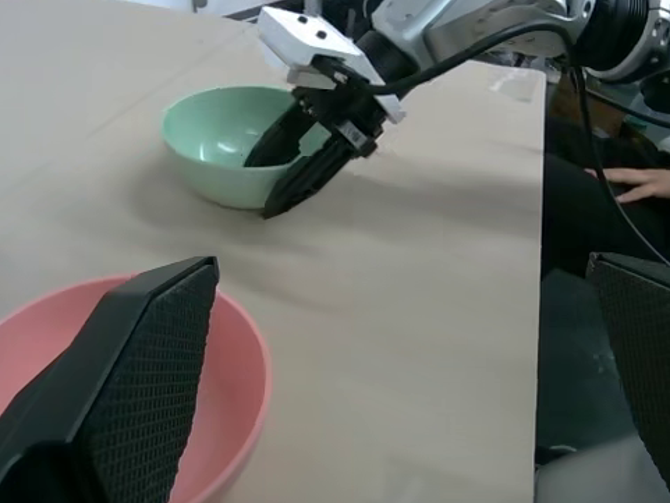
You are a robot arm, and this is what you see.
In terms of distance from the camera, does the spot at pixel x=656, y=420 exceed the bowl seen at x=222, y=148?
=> No.
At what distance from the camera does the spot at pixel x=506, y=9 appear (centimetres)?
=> 31.8 cm.
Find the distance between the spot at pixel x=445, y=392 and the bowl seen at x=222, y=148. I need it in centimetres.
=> 27.3 cm.
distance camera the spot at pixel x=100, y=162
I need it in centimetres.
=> 45.0 cm.
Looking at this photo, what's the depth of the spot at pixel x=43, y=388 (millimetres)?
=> 62 mm.
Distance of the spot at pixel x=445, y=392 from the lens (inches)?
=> 11.7 in.
